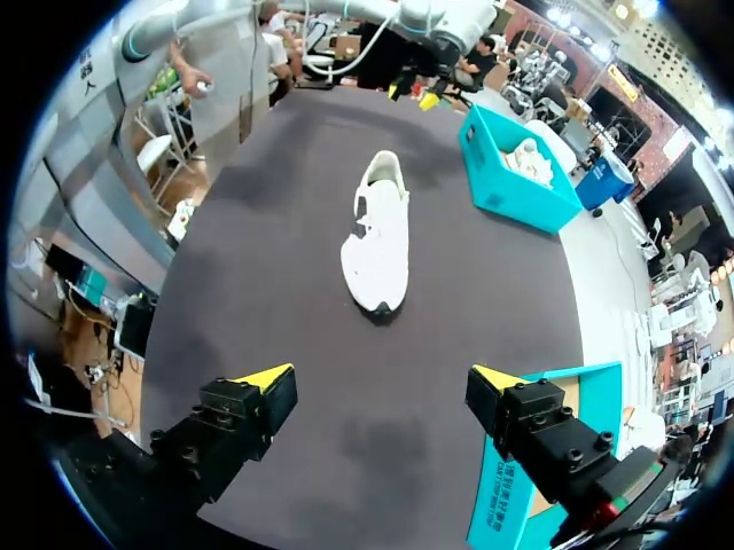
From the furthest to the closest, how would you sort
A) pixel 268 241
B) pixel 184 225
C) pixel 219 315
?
pixel 184 225
pixel 268 241
pixel 219 315

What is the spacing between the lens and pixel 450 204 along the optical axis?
1.765ft

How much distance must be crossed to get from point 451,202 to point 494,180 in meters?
0.12

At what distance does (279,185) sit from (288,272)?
219 millimetres

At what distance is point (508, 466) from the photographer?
0.828 ft

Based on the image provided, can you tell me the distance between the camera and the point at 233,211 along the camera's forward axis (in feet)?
1.38

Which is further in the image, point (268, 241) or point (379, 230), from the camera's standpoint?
point (268, 241)

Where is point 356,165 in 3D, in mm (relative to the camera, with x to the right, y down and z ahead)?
(-66, -280, 534)

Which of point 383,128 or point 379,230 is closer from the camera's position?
point 379,230

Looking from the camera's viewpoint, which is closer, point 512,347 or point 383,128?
point 512,347

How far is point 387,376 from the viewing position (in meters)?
0.36

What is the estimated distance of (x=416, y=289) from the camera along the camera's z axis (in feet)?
1.41

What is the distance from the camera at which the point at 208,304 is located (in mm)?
340

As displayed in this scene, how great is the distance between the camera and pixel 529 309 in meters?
0.47

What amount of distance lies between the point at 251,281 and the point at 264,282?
2.4cm

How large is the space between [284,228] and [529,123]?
1.66 meters

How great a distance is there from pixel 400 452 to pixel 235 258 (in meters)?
0.44

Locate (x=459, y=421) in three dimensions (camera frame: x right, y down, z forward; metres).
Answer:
(0.129, 0.237, 0.347)

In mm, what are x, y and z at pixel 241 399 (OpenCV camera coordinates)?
(-49, 41, 66)

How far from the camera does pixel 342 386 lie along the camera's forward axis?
34.0 cm

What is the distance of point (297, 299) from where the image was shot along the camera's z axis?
0.38 m

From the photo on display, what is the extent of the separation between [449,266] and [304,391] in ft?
1.14

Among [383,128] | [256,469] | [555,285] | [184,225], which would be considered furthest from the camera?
[184,225]
